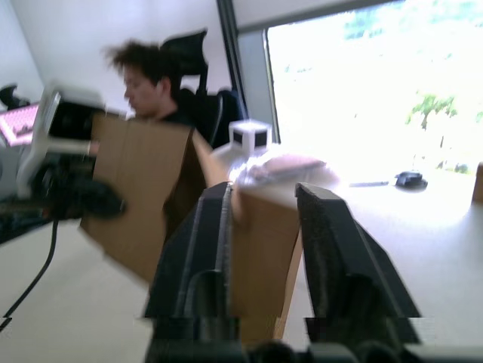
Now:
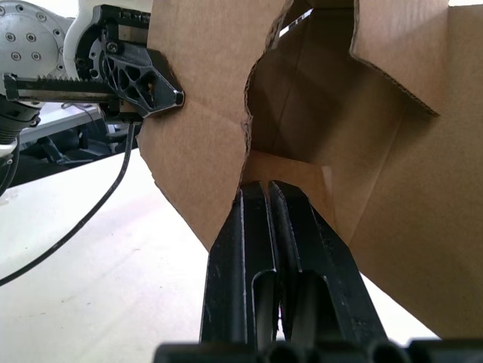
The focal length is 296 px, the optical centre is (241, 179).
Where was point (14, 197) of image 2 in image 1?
out of view
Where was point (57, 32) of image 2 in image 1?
[10, 161]
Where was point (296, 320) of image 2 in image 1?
on the gripper
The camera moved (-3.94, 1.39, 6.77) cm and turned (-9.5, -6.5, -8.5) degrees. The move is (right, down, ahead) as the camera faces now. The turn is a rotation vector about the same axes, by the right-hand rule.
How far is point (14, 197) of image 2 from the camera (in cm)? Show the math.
Same point in image 1: out of view, so can't triangulate
Estimated depth ≈ 49.6 cm
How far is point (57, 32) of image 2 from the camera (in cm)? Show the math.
Same point in image 1: (10, 161)
Lens distortion: too large to triangulate
Estimated depth ≈ 20.1 cm
